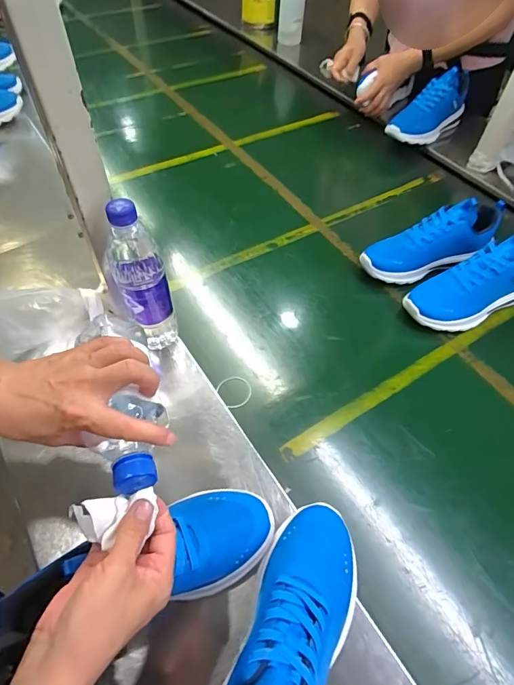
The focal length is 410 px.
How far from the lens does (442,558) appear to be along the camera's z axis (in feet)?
1.570

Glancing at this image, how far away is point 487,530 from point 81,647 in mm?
471

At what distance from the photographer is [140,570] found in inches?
11.50

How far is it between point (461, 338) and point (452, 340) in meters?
0.017

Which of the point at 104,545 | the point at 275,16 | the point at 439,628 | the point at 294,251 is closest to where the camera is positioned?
the point at 104,545

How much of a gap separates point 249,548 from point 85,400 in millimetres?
231

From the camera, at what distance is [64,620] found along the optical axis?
252 millimetres

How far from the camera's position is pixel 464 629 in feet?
1.445

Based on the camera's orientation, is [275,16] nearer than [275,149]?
No

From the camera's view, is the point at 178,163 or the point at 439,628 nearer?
the point at 439,628

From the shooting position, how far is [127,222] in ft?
1.435

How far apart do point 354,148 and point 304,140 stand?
14.1 cm

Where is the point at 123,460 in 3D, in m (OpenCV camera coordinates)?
(-0.100, 0.089, 0.305)

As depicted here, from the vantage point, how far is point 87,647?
244 mm

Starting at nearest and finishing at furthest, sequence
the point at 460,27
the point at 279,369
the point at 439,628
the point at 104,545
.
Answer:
1. the point at 104,545
2. the point at 439,628
3. the point at 279,369
4. the point at 460,27

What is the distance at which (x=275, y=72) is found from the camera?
1292 mm

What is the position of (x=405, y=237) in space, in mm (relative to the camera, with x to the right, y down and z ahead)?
(261, -186, 717)

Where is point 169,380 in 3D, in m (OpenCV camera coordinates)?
(-0.123, 0.053, 0.575)

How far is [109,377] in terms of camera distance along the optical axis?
0.306m

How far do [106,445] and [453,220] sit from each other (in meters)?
0.643

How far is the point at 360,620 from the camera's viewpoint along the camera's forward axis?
41.1cm

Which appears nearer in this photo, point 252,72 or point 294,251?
point 294,251

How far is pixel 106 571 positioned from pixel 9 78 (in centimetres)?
116.4
